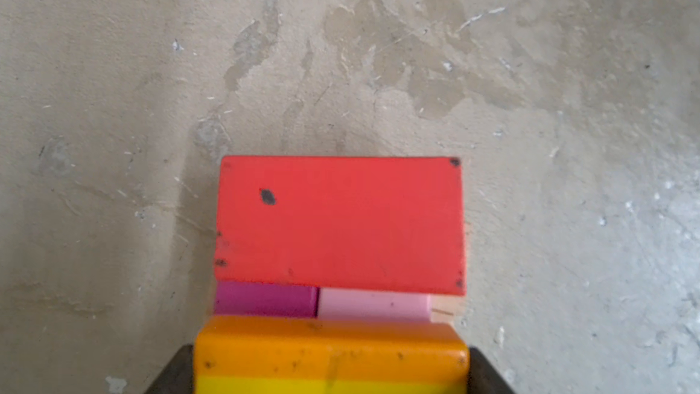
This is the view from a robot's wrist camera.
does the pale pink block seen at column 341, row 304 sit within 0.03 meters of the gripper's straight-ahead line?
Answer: Yes.
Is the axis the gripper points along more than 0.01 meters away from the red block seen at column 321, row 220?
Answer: Yes.
